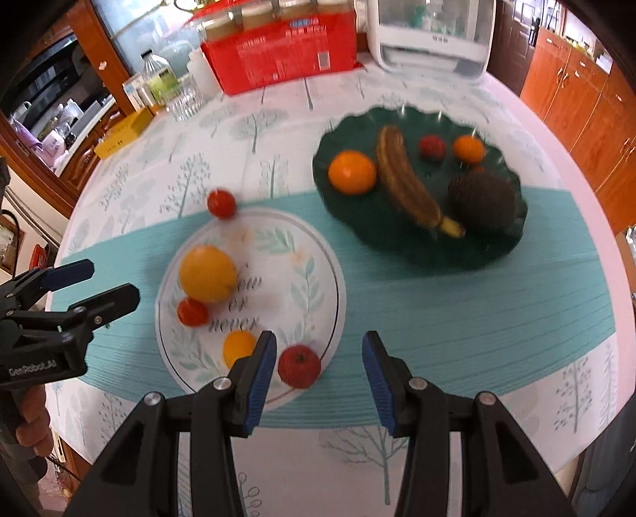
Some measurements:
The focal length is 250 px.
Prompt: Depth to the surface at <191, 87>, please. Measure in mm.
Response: 343 mm.

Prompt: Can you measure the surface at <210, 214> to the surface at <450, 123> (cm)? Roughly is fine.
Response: 33 cm.

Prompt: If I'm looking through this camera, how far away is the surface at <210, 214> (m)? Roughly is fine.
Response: 0.26 m.

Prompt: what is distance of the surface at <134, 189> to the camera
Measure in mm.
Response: 318 mm.

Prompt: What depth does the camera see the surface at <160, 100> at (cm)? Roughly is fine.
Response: 40 cm.

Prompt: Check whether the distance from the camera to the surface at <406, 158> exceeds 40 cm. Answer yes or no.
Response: No.

